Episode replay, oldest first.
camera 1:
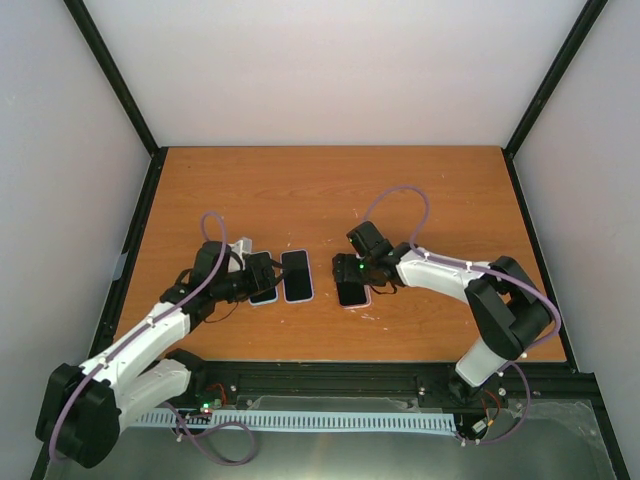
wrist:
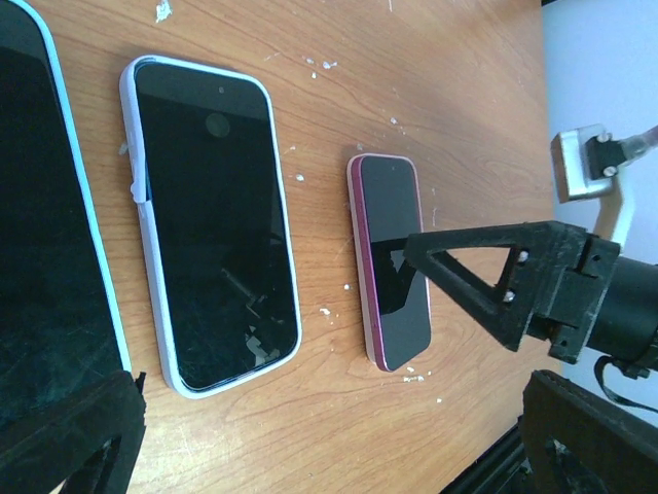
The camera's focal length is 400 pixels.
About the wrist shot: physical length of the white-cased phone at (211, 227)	0.152 meters
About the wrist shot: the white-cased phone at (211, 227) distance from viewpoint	0.186 meters
